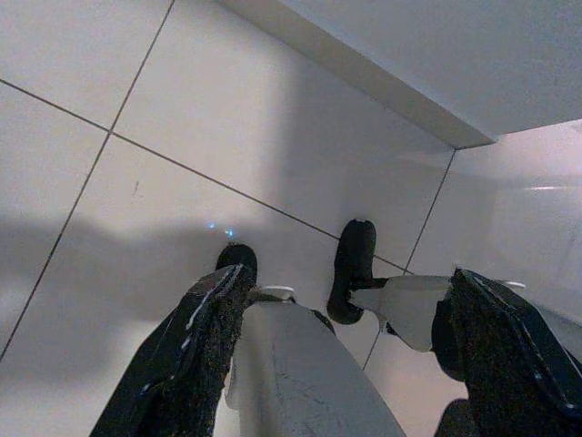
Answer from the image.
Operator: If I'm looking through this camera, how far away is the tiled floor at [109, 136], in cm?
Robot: approx. 57.6 cm
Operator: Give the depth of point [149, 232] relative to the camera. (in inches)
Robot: approx. 23.5 in
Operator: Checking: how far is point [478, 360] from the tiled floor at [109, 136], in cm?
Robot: approx. 61.0 cm
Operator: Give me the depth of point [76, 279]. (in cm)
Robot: approx. 56.8 cm
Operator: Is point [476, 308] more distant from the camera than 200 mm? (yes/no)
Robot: no
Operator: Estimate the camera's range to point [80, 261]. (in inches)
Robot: approx. 22.4 in
